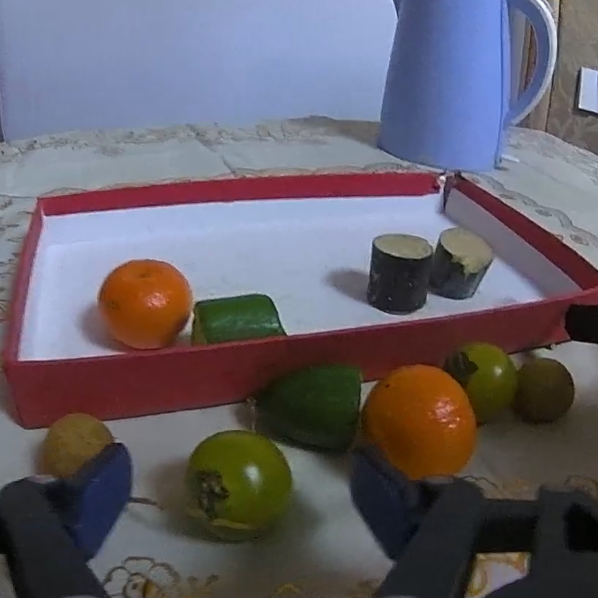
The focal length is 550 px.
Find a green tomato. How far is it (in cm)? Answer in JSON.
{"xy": [239, 483], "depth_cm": 15.5}
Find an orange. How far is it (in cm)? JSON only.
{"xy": [417, 414], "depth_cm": 17.3}
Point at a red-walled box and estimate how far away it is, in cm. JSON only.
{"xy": [292, 239], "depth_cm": 36.3}
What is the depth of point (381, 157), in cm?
58.0
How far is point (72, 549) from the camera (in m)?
0.074
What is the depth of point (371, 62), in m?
1.088
